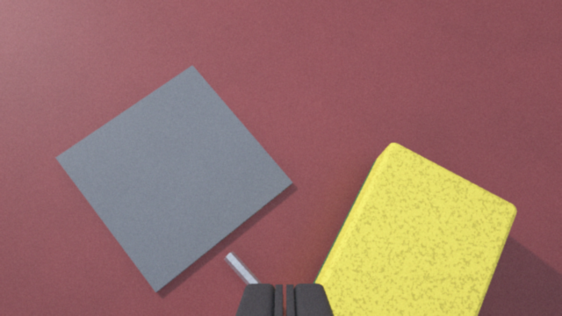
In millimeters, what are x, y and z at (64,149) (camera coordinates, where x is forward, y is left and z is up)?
(229, 102, 4)

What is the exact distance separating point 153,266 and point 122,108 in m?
0.079

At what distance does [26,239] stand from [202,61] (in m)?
0.117

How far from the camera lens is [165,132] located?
9.16 inches

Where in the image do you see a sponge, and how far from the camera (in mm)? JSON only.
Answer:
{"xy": [415, 242], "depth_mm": 199}

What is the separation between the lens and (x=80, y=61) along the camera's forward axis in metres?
0.243

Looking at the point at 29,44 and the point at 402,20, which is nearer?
the point at 29,44

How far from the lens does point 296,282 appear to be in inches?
8.60

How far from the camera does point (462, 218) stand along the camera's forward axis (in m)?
0.204

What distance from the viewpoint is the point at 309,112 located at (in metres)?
0.244

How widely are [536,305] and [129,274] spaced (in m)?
0.187

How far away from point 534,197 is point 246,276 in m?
0.147

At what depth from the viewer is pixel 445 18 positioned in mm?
267

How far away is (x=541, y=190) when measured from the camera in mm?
241

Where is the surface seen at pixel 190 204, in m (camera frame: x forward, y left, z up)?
(0.223, 0.042, -0.021)

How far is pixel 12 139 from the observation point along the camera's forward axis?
228mm

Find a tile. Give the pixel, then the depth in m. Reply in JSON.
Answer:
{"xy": [174, 175], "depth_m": 0.226}

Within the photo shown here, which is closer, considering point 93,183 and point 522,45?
point 93,183

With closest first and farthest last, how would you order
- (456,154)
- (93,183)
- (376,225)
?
(376,225)
(93,183)
(456,154)
